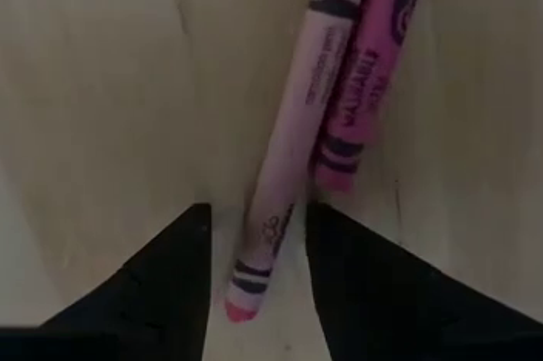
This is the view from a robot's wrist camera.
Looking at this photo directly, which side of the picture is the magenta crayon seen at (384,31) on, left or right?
Right.
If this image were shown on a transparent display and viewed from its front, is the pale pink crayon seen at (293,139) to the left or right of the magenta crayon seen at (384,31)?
Left.
